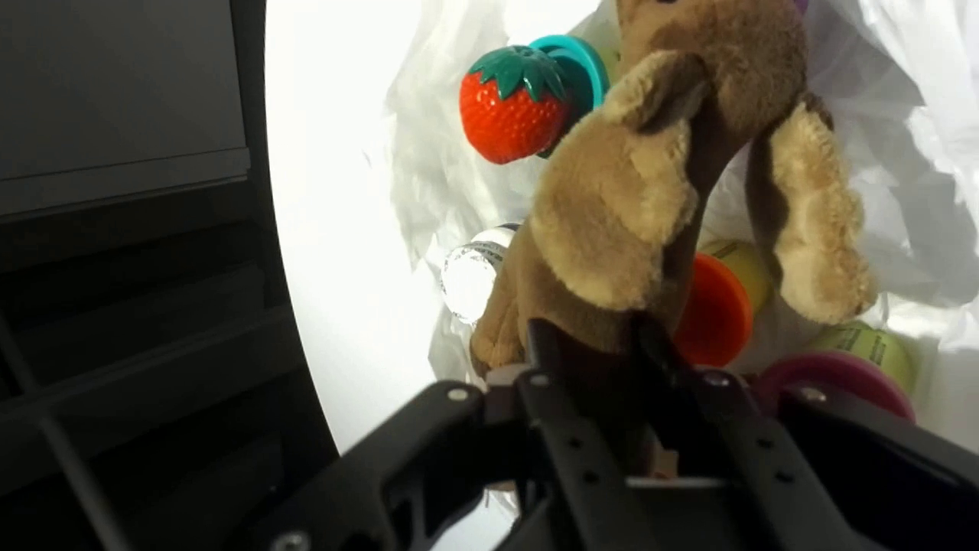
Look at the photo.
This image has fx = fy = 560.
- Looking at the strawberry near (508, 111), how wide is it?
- about 4.1 centimeters
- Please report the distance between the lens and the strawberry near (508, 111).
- about 21.0 centimeters
